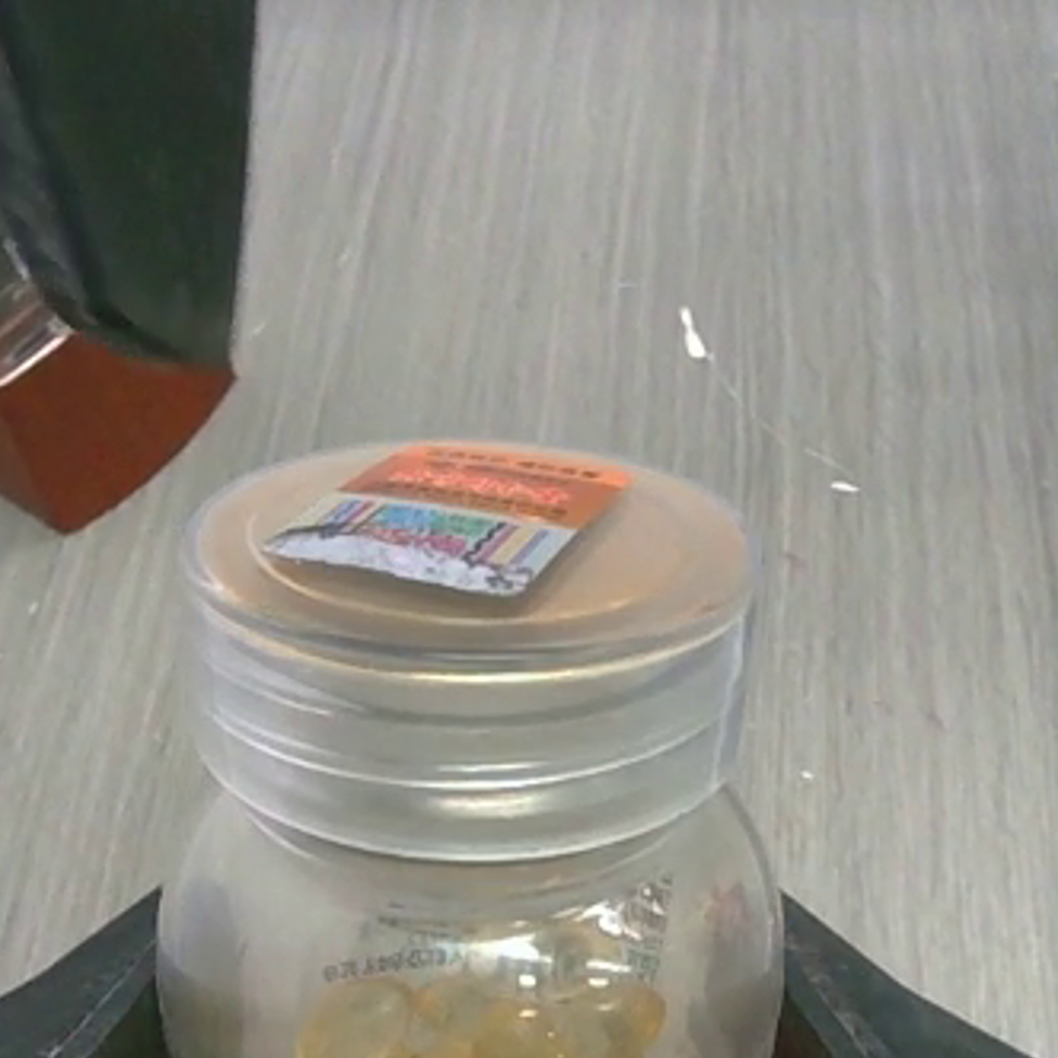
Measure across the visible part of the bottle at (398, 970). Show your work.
Physical size ≈ 4.7 cm
Edge pixels: (157, 970), (779, 970)
Size in pixels = 779 - 157 = 622 px
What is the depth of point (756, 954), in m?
0.105
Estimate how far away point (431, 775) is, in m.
0.082
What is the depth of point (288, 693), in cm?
8.3
